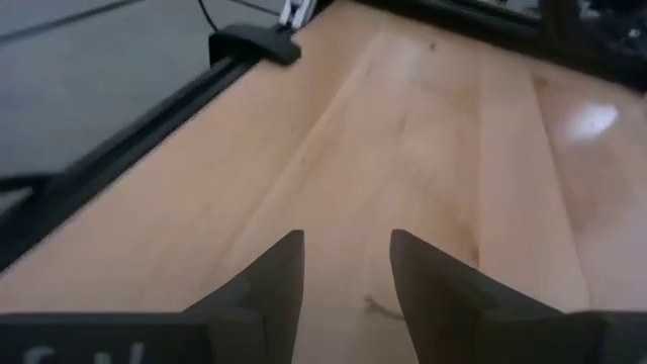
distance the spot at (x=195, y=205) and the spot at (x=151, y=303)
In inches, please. 1.6 in
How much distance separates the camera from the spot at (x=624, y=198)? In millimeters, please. 184 mm
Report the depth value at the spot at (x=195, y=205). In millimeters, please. 130 mm
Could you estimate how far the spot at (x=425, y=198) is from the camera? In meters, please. 0.155 m
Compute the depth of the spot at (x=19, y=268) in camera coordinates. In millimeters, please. 102 mm
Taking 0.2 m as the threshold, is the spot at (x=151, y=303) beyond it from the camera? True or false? false
